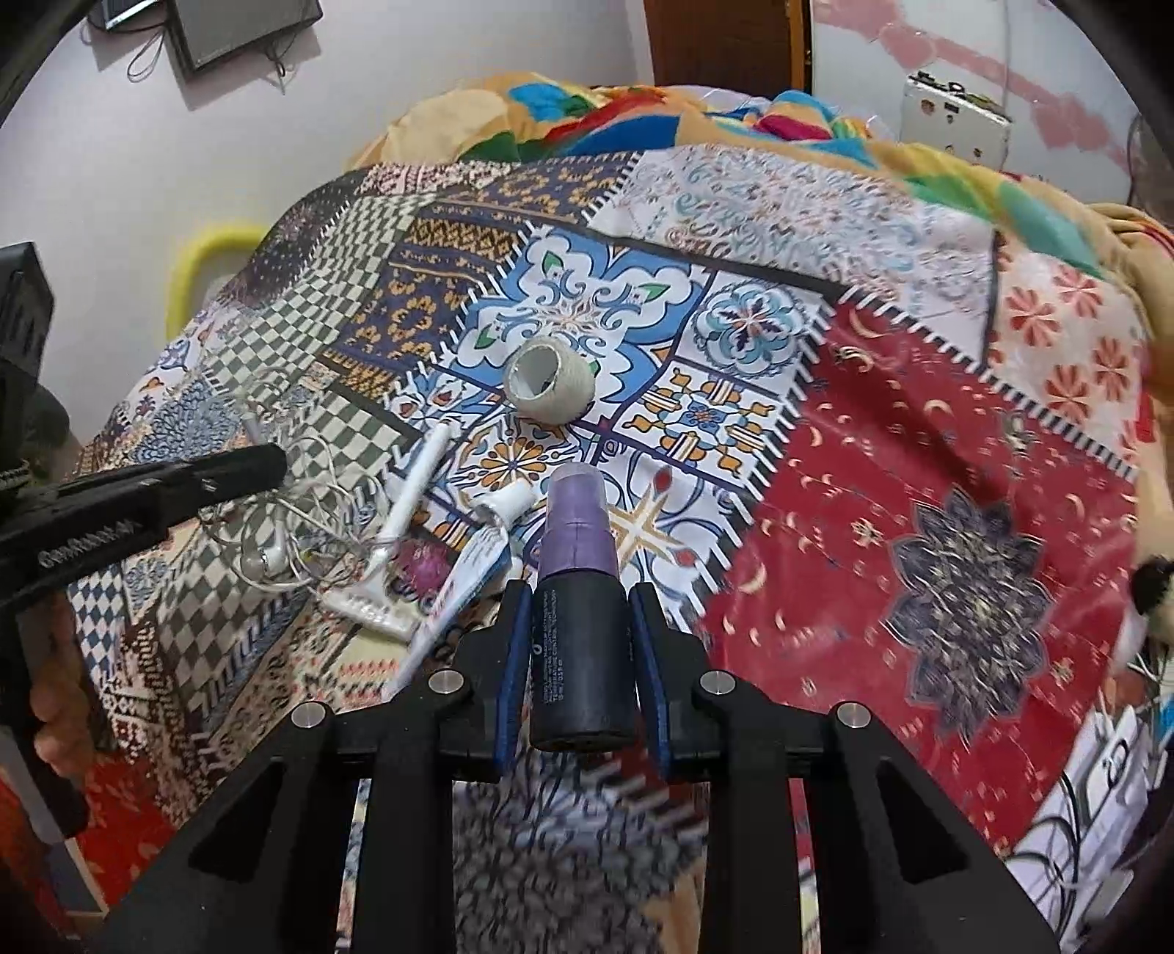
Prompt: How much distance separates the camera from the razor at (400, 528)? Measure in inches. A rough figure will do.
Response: approximately 8 inches

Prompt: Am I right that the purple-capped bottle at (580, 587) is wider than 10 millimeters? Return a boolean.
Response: true

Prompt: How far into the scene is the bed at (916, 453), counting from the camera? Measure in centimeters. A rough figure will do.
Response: approximately 17 centimeters

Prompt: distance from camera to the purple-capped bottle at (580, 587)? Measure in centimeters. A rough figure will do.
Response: approximately 11 centimeters

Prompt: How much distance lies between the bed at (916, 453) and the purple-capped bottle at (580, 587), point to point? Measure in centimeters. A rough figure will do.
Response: approximately 17 centimeters

